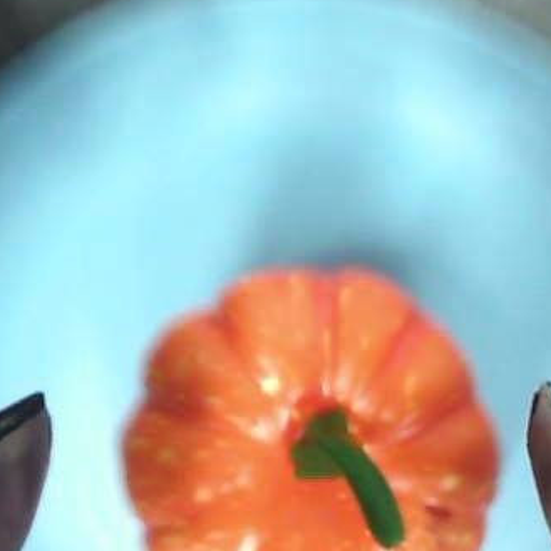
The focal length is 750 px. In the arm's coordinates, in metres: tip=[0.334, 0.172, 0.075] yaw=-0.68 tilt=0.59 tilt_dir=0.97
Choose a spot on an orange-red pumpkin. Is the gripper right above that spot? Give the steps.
Orange-red pumpkin: at (312, 479)
Going straight down, the gripper lands at: (291, 414)
Error right in the image ≈ 0.004 m
Error up in the image ≈ -0.011 m
Image right, in the arm's axes = (cos(yaw), sin(yaw)) = (cos(-0.68), sin(-0.68)) = (0.778, -0.629)
Image up, in the arm's axes = (-sin(yaw), cos(yaw)) = (0.629, 0.778)
Move = error right * image right + error up * image up = 0.004 * (0.778, -0.629) + (-0.011) * (0.629, 0.778) = (-0.004, -0.011) m
Goal = tip + move = (0.334, 0.172) + (-0.004, -0.011) = (0.330, 0.161) m
Length of the move = sqrt((-0.004)^2 + (-0.011)^2) = 0.012 m
Lined up (within 0.02 m)? 0.012 < 0.02, so yes
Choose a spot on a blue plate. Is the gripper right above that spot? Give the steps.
Blue plate: at (295, 119)
Going straight down, the gripper lands at: (291, 414)
Error right in the image ≈ -0.002 m
Error up in the image ≈ 0.079 m
Image right, in the arm's axes = (cos(yaw), sin(yaw)) = (cos(-0.68), sin(-0.68)) = (0.778, -0.629)
Image up, in the arm's axes = (-sin(yaw), cos(yaw)) = (0.629, 0.778)
Move = error right * image right + error up * image up = -0.002 * (0.778, -0.629) + 0.079 * (0.629, 0.778) = (0.048, 0.063) m
Goal = tip + move = (0.334, 0.172) + (0.048, 0.063) = (0.382, 0.235) m
Length of the move = sqrt(0.048^2 + 0.063^2) = 0.079 m
Lined up (within 0.02 m)? 0.079 >= 0.02, so no
